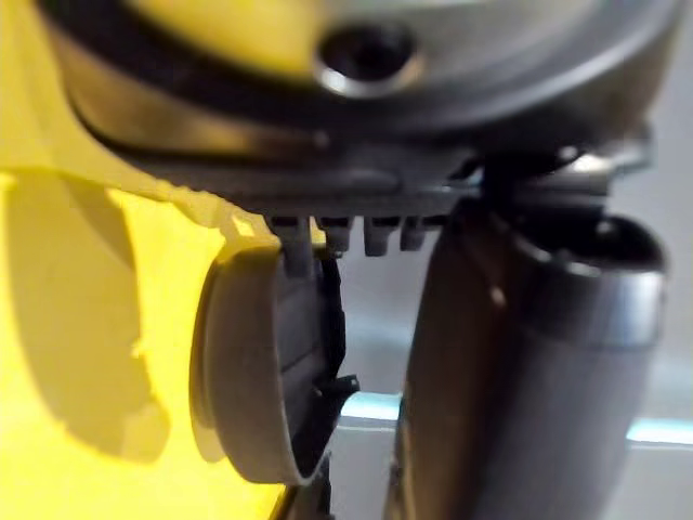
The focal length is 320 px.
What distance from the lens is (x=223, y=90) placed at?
4.8 cm

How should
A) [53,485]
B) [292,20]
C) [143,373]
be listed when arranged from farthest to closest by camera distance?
[143,373], [53,485], [292,20]

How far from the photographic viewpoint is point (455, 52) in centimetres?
4.7

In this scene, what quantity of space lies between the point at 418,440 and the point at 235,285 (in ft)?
0.397

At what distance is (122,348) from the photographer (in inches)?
4.46

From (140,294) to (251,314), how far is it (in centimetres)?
4.8

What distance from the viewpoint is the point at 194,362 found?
0.155 meters

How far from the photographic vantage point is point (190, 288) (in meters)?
0.149

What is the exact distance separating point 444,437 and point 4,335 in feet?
0.341

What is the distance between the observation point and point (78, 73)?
4.8 cm

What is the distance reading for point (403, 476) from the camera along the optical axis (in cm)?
8.2

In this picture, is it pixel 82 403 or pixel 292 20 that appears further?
pixel 82 403

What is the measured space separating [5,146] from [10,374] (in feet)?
0.179

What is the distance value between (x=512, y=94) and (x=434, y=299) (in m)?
0.038

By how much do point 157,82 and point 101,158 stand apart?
73mm

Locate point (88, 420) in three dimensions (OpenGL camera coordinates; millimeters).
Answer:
(-86, -45, -101)

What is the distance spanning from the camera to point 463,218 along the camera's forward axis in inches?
2.37

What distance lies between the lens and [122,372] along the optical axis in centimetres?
11.4

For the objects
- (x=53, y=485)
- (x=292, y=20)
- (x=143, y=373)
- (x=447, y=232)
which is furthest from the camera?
(x=143, y=373)

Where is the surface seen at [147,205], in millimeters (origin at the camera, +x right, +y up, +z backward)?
(-79, 27, -120)

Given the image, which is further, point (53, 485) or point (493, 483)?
point (53, 485)

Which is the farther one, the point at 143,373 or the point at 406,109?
the point at 143,373

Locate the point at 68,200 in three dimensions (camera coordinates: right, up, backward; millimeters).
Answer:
(-82, 21, -90)
